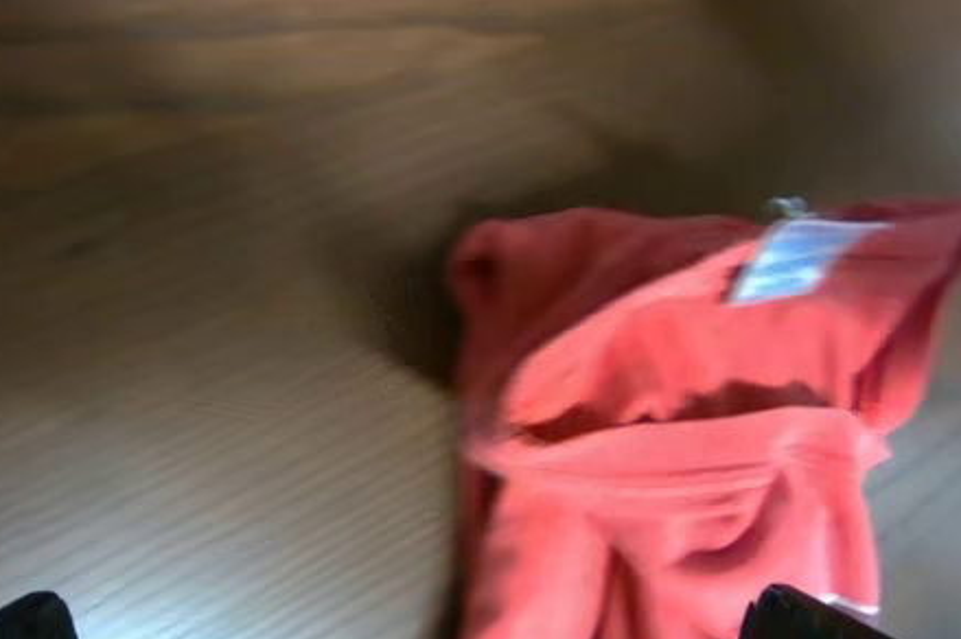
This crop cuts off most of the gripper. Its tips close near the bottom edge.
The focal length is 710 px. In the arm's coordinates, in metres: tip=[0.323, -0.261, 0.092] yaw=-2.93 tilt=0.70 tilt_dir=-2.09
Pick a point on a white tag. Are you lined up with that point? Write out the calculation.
White tag: at (806, 244)
Going straight down, the gripper lands at: (216, 519)
Gap right in the picture: about 0.138 m
Gap up in the picture: about 0.075 m
Picture right, in the arm's axes = (cos(yaw), sin(yaw)) = (cos(-2.93), sin(-2.93)) = (-0.978, -0.210)
Picture up, in the arm's axes = (-sin(yaw), cos(yaw)) = (0.210, -0.978)
Move = gap right * picture right + gap up * picture up = 0.138 * (-0.978, -0.210) + 0.075 * (0.210, -0.978) = (-0.119, -0.102) m
New position = tip + move = (0.323, -0.261) + (-0.119, -0.102) = (0.204, -0.363) m
Distance to move = sqrt((-0.119)^2 + (-0.102)^2) = 0.157 m
Lined up (within 0.02 m)? 0.157 >= 0.02, so no
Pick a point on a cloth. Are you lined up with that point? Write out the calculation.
Cloth: at (679, 416)
Going straight down, the gripper lands at: (216, 519)
Gap right in the picture: about 0.116 m
Gap up in the picture: about 0.028 m
Picture right, in the arm's axes = (cos(yaw), sin(yaw)) = (cos(-2.93), sin(-2.93)) = (-0.978, -0.210)
Picture up, in the arm's axes = (-sin(yaw), cos(yaw)) = (0.210, -0.978)
Move = gap right * picture right + gap up * picture up = 0.116 * (-0.978, -0.210) + 0.028 * (0.210, -0.978) = (-0.108, -0.052) m
New position = tip + move = (0.323, -0.261) + (-0.108, -0.052) = (0.215, -0.313) m
Distance to move = sqrt((-0.108)^2 + (-0.052)^2) = 0.120 m
Lined up (within 0.02 m)? 0.120 >= 0.02, so no
